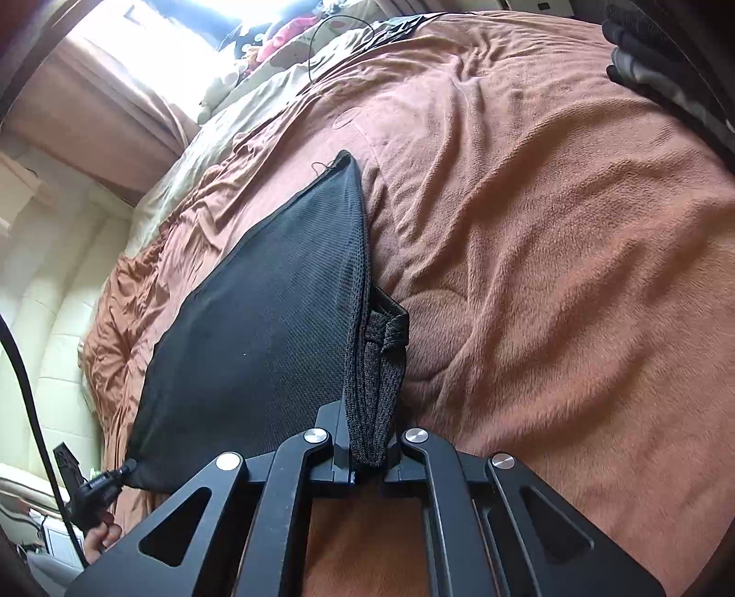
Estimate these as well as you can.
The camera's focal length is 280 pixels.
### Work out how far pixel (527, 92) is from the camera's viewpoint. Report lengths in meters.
Its depth is about 0.190 meters.

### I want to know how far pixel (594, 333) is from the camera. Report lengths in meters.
I'd estimate 0.111 meters.

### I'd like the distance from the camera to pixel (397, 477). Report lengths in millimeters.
Maybe 66 millimeters.

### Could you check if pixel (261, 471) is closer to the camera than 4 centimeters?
No

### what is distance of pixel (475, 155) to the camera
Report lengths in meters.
It's roughly 0.205 meters from the lens.

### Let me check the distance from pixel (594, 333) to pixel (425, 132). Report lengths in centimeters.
It comes to 26.5 centimeters.

